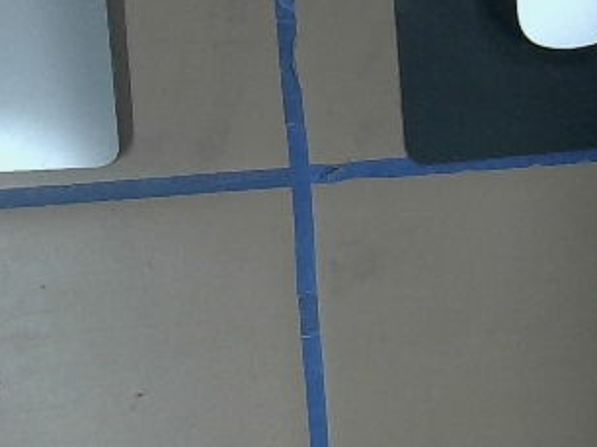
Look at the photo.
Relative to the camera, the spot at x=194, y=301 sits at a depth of 47.4 cm.
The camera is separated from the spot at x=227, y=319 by 47.5 cm.
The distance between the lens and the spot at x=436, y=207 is 47.0 cm.
